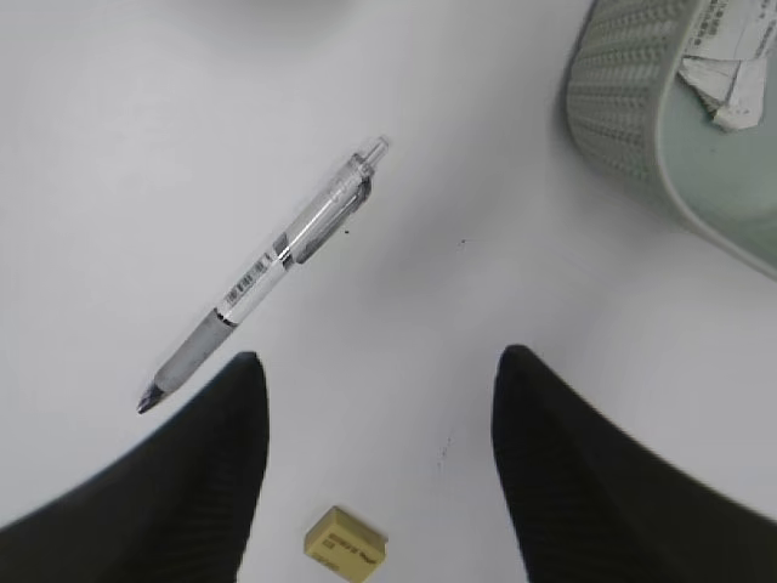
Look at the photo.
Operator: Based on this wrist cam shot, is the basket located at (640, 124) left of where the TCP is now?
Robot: no
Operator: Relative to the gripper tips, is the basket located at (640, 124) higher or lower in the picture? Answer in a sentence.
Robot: In the picture, the basket located at (640, 124) appears higher than the gripper tips.
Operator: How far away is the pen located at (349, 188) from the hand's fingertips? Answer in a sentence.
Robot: The distance separating the pen located at (349, 188) from the fingertips is 12.0 cm.
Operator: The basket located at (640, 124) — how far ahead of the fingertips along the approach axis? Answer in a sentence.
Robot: Looking down the gripper's axis, the fingertips are behind the basket located at (640, 124) by 6.0 cm.
